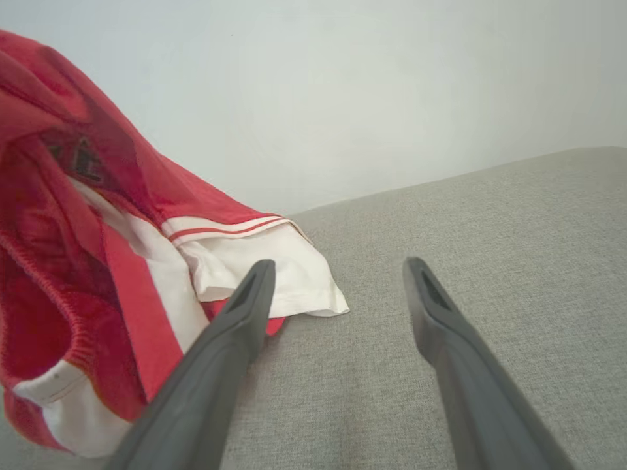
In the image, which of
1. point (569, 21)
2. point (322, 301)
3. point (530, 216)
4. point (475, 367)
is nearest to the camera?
point (475, 367)

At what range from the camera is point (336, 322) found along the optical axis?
23.4 cm

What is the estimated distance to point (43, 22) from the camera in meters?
0.557

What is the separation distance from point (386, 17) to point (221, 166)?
14.55 inches

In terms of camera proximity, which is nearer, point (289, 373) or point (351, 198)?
point (289, 373)

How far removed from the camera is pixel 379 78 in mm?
522

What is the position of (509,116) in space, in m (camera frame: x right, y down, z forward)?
(0.330, -0.201, 0.513)

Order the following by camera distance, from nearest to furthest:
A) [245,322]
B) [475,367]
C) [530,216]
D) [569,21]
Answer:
1. [475,367]
2. [245,322]
3. [530,216]
4. [569,21]

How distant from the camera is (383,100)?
0.534 m

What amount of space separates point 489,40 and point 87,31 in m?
0.632

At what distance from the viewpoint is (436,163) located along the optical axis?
1.850ft

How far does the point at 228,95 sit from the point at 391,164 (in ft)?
0.987

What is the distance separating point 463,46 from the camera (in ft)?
1.588

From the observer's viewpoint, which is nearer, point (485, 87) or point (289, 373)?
point (289, 373)

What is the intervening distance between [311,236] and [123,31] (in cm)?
47.3

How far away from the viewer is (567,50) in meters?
0.460

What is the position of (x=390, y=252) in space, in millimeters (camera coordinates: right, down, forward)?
(72, 16, 288)

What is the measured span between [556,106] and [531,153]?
79 millimetres

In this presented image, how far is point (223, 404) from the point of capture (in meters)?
0.071

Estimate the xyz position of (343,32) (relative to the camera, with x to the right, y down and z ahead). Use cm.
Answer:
(4.7, -30.8, 50.3)

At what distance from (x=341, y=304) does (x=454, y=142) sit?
433mm

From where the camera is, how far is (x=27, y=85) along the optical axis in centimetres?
16.2

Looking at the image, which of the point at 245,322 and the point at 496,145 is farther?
the point at 496,145
